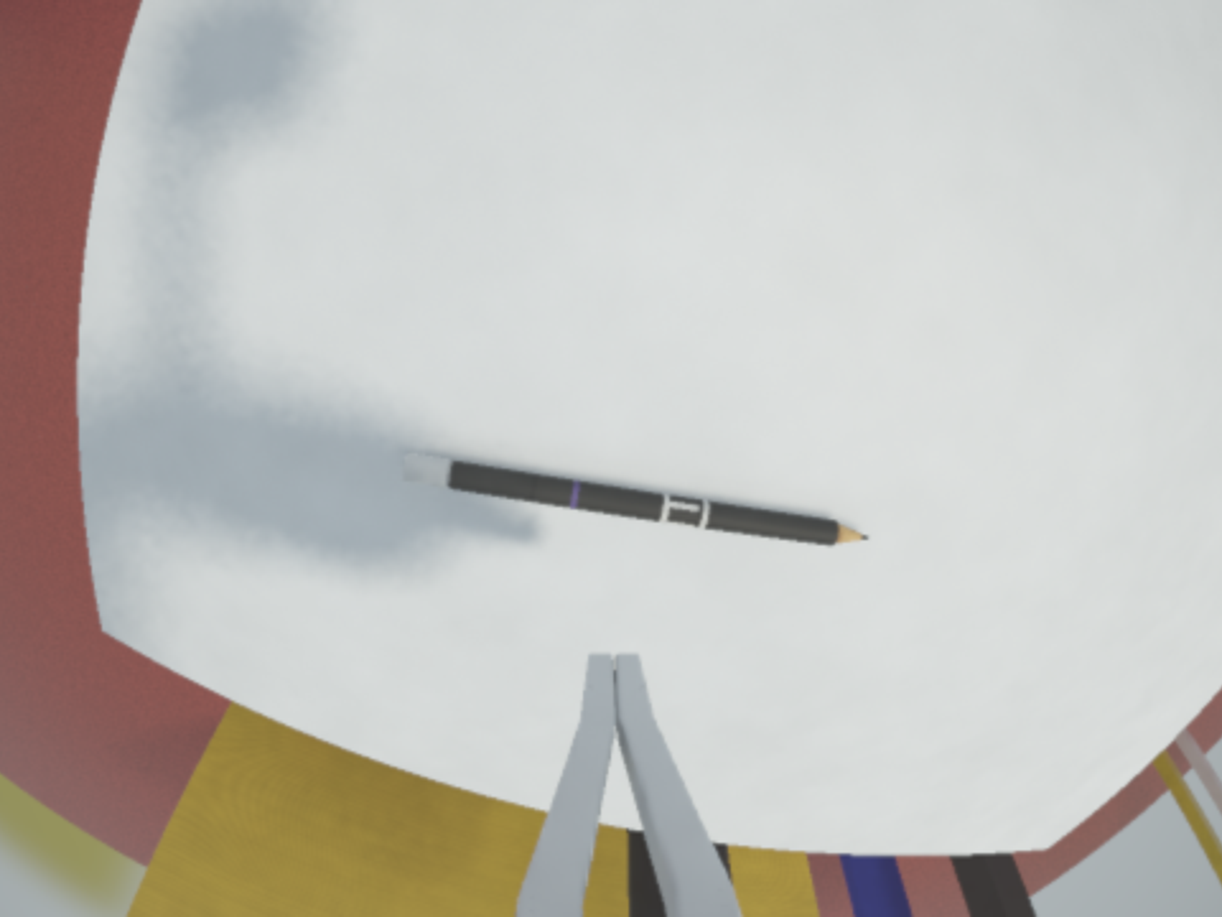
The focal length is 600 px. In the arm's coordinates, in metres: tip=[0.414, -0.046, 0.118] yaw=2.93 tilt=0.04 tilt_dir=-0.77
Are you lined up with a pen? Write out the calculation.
Pen: pixel (625, 500)
Where the gripper would land: (611, 549)
Gap right in the picture ≈ 0.002 m
Gap up in the picture ≈ 0.023 m
Picture right, in the arm's axes = (cos(yaw), sin(yaw)) = (cos(2.93), sin(2.93)) = (-0.978, 0.210)
Picture up, in the arm's axes = (-sin(yaw), cos(yaw)) = (-0.210, -0.978)
Move = gap right × picture right + gap up × picture up = 0.002 × (-0.978, 0.210) + 0.023 × (-0.210, -0.978) = (-0.007, -0.022) m
New position = tip + move = (0.414, -0.046) + (-0.007, -0.022) = (0.407, -0.068) m
Distance to move = √((-0.007)² + (-0.022)²) = 0.023 m
Lined up (within 0.02 m)? 0.023 ≥ 0.02, so no
